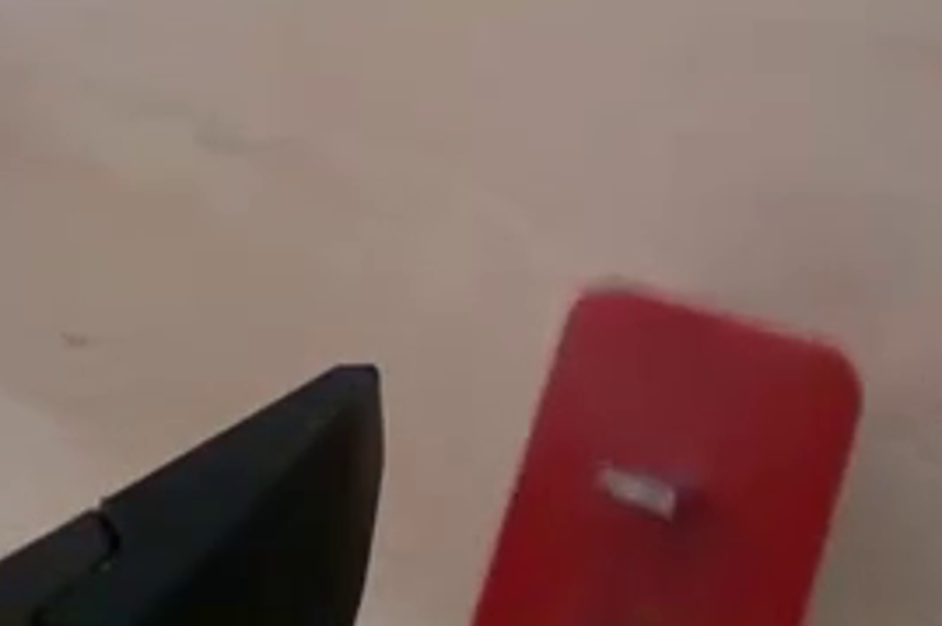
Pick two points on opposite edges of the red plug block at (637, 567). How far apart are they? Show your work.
Actual size ≈ 2.7 cm
Edge pixels: (501, 528), (800, 615)
Size in pixels = √((800 − 501)² + (615 − 528)²) = 311 px
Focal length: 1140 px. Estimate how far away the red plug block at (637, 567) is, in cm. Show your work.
Distance from the camera = focal length × actual size / size in pixels = 1140 × 2.7 / 311 = 9.9 cm
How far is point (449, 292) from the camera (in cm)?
16.6
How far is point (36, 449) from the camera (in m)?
0.177
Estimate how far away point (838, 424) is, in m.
0.097
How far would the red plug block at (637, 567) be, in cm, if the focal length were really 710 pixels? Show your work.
Distance from the camera = focal length × actual size / size in pixels = 710 × 2.7 / 311 = 6.2 cm
